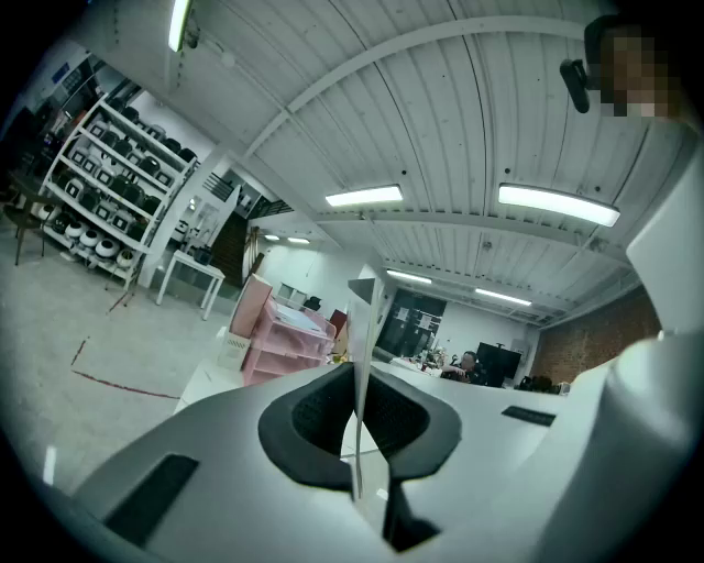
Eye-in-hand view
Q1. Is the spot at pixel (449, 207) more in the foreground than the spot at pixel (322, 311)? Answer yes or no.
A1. yes

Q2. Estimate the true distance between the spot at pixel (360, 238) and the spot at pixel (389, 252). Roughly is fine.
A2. ~83 cm

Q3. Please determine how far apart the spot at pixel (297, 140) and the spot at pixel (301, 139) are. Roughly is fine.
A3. ~9 cm

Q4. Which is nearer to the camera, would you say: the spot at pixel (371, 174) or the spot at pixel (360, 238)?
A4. the spot at pixel (371, 174)

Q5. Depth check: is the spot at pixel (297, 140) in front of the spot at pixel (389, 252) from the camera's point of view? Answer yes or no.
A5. yes

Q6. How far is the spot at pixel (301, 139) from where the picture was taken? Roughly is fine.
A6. ~181 cm

